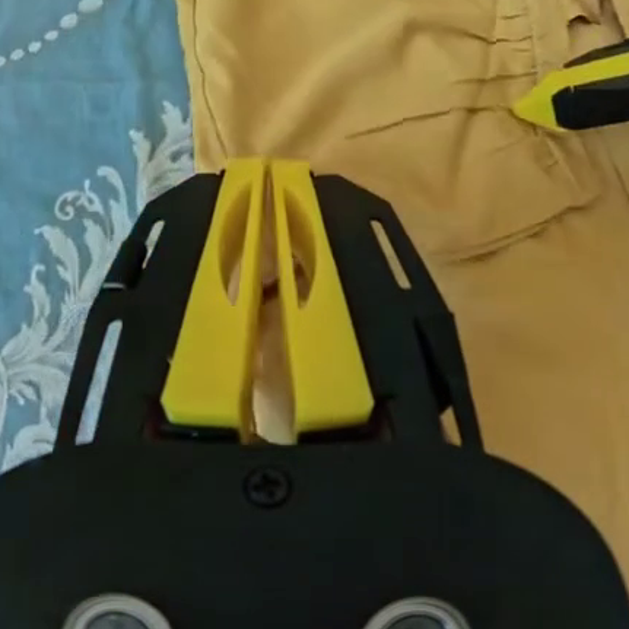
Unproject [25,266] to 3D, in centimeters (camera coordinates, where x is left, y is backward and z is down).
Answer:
(17.8, -21.6, -1.9)

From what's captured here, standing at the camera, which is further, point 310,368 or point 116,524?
point 310,368

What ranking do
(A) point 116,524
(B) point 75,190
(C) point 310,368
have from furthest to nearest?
(B) point 75,190 > (C) point 310,368 > (A) point 116,524

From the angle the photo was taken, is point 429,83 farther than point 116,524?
Yes

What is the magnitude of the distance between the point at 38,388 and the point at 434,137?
0.944ft

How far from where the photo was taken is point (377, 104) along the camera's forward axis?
23.9 centimetres

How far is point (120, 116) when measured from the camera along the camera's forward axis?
0.230 metres

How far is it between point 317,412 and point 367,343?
1.6 cm

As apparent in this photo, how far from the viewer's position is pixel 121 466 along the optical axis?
2.22 inches

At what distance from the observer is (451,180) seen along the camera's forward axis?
9.39 inches

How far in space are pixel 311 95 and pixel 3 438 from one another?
0.290m

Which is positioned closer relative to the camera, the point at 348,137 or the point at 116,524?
the point at 116,524

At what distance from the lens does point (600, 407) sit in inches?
9.68

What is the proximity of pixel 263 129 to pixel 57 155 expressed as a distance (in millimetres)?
142

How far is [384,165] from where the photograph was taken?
233mm

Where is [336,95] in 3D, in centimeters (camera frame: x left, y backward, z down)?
(-1.7, -23.7, -13.8)

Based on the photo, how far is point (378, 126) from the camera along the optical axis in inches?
9.34

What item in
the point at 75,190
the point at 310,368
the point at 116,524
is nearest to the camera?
the point at 116,524

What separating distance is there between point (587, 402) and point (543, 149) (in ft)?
0.570

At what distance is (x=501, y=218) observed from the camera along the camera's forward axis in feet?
0.799

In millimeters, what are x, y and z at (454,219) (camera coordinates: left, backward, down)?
(-85, -237, -53)

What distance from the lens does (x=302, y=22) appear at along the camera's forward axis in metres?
0.239

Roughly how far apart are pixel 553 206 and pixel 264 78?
216mm
